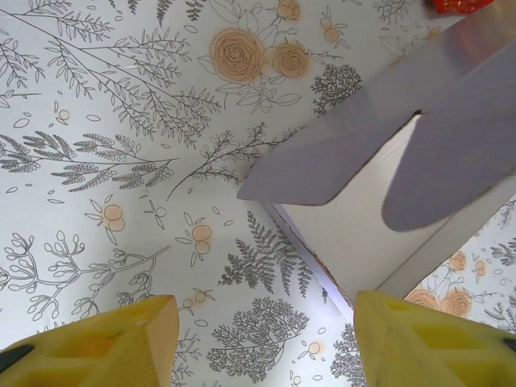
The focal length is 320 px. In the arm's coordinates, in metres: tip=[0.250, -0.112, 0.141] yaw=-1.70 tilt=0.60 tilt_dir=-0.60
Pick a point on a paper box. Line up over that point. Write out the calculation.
Paper box: pixel (375, 221)
Spot straight below the gripper: (210, 258)
Gap right in the picture: about 0.132 m
Gap up in the picture: about 0.023 m
Picture right, in the arm's axes = (cos(yaw), sin(yaw)) = (cos(-1.70), sin(-1.70)) = (-0.129, -0.992)
Picture up, in the arm's axes = (-sin(yaw), cos(yaw)) = (0.992, -0.129)
Move = gap right * picture right + gap up * picture up = 0.132 * (-0.129, -0.992) + 0.023 * (0.992, -0.129) = (0.006, -0.134) m
Target = tip + move = (0.250, -0.112) + (0.006, -0.134) = (0.256, -0.246) m
Distance to move = sqrt(0.006^2 + (-0.134)^2) = 0.134 m
Lined up before the move (within 0.02 m)? 0.134 >= 0.02, so no
